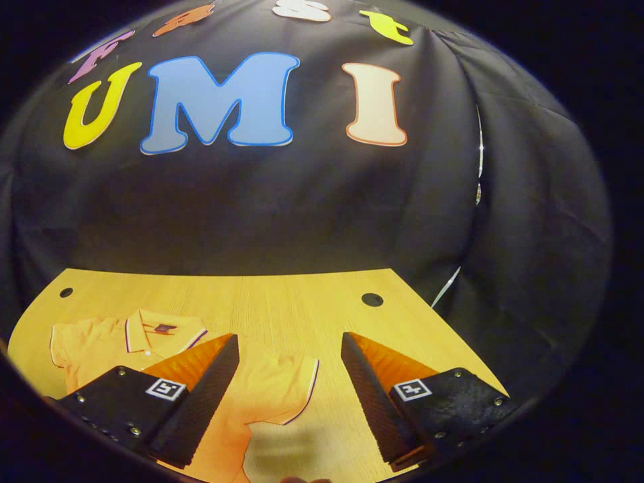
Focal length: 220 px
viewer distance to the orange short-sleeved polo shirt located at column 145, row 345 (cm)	23
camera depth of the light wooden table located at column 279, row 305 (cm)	43
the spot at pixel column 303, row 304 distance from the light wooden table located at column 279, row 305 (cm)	5
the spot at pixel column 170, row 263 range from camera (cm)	49
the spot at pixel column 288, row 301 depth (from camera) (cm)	45
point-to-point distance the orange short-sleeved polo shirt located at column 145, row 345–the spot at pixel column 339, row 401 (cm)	33
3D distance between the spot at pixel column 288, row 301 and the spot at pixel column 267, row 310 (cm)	6
